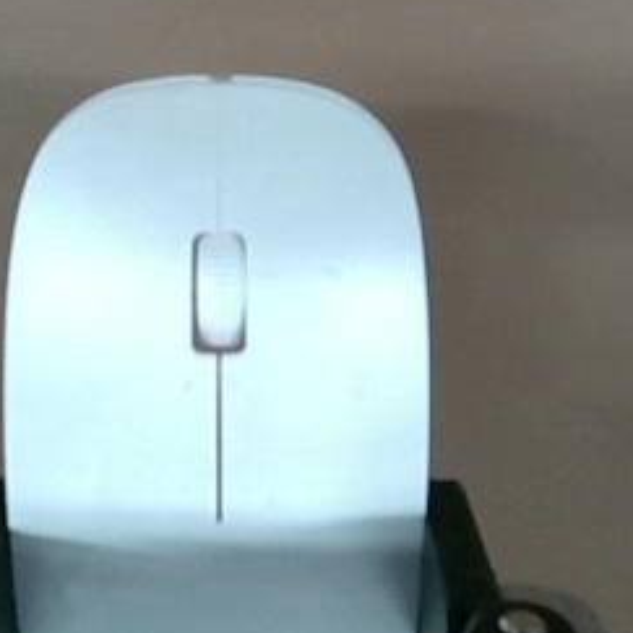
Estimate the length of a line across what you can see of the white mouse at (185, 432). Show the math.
Real size ~ 5.4 cm
Edges: (6, 432), (425, 432)
Size in pixels = 425 - 6 = 419 px
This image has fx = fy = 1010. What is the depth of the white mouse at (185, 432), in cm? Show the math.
Distance from the camera = focal length * real size / size in pixels = 1010 * 5.4 / 419 = 13.0 cm
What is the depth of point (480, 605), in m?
0.119
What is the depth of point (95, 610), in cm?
13.4
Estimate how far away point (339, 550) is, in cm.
13.3
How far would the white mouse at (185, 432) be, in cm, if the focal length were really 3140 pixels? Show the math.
Distance from the camera = focal length * real size / size in pixels = 3140 * 5.4 / 419 = 40.5 cm
